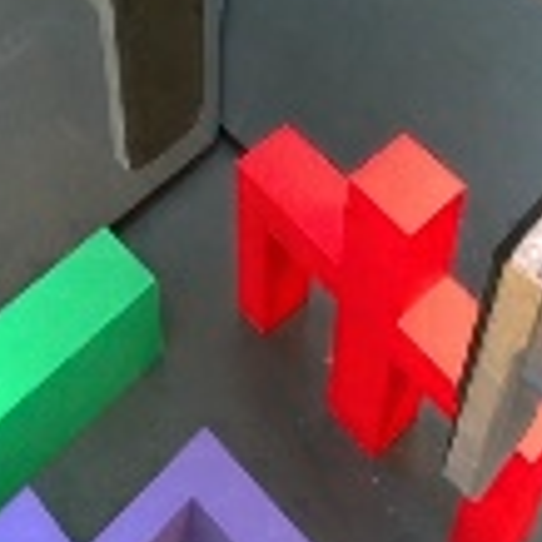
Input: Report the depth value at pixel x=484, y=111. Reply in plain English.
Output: From the viewpoint of this photo, pixel x=484, y=111 is 0.372 m away.
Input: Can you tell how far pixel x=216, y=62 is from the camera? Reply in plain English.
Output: The camera sees pixel x=216, y=62 at a depth of 0.445 m.
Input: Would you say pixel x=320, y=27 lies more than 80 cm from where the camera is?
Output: nope
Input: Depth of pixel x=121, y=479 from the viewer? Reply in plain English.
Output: Along the camera's viewing axis, pixel x=121, y=479 is 0.329 m out.
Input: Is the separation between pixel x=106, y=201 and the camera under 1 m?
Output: yep
